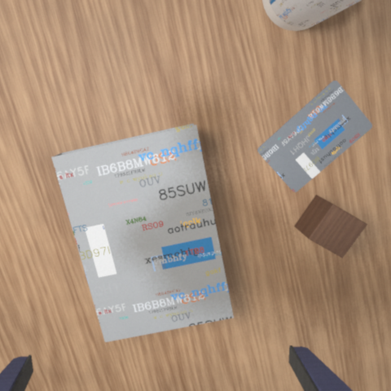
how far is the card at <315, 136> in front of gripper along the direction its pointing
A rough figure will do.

About 9 in.

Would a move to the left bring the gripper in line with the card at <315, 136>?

No.

